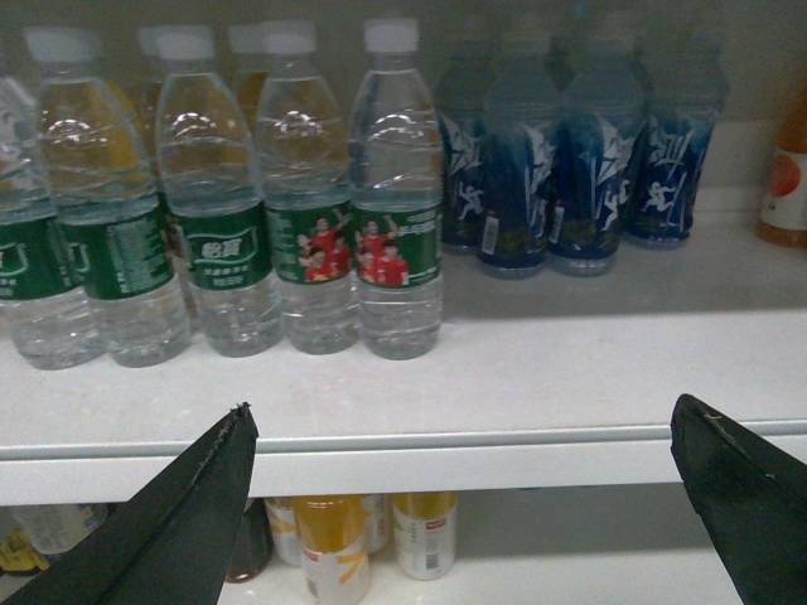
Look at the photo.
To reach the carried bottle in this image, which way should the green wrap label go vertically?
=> up
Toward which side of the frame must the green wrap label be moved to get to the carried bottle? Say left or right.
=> right
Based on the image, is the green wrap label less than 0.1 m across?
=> yes
